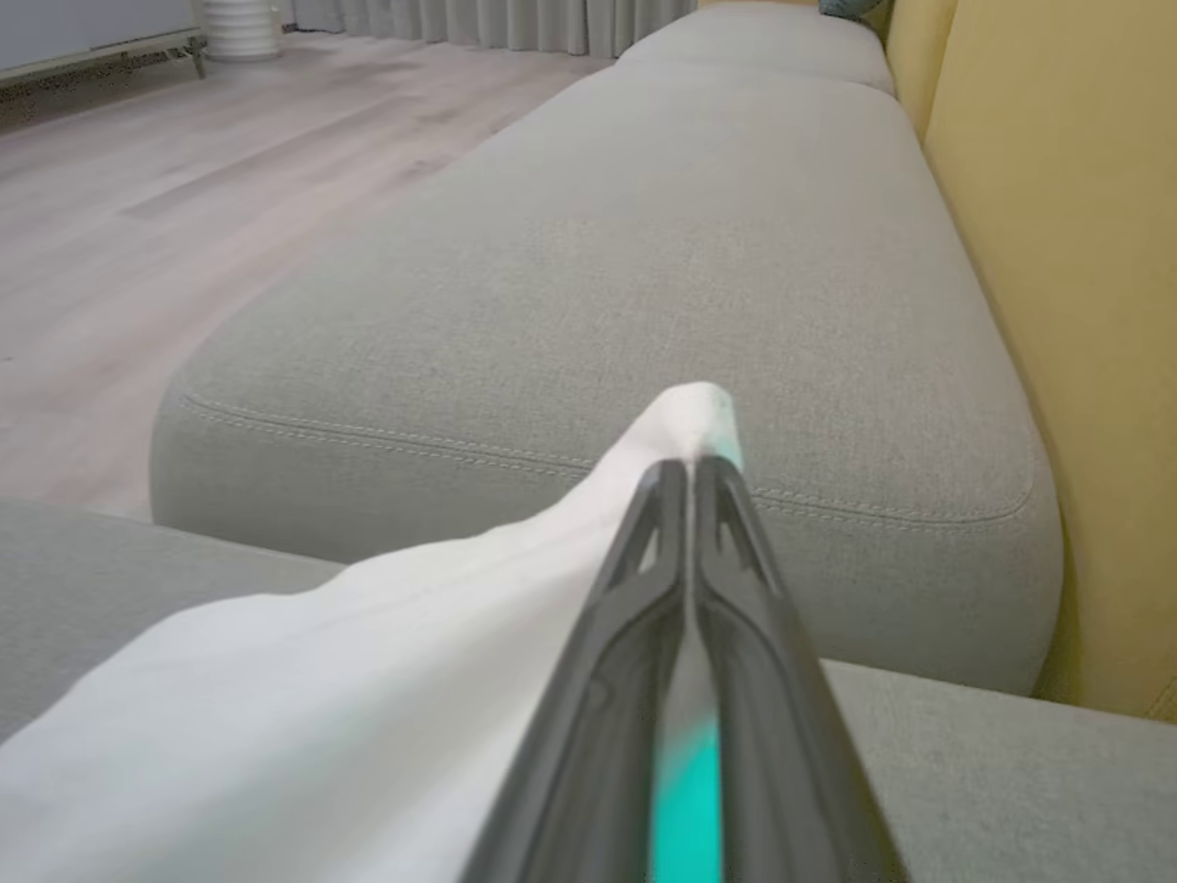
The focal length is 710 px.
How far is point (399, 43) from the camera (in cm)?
327.6
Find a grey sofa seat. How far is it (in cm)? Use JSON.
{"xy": [691, 232], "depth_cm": 55.7}
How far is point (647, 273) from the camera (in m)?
0.496
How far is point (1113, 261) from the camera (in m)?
0.430
